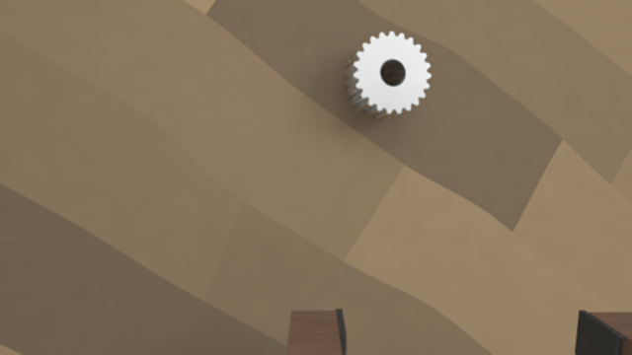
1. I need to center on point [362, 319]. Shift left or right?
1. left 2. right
1. left
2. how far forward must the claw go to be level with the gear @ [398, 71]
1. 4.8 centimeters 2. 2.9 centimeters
2. 2.9 centimeters
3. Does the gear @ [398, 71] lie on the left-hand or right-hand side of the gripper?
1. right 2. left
2. left
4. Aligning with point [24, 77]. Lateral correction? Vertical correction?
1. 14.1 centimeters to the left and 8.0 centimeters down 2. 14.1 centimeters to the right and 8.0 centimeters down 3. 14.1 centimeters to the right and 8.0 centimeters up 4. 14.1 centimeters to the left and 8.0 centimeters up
4. 14.1 centimeters to the left and 8.0 centimeters up
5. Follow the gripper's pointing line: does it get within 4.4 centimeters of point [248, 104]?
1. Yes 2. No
2. No
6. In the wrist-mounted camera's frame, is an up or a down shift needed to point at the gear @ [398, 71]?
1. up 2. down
1. up
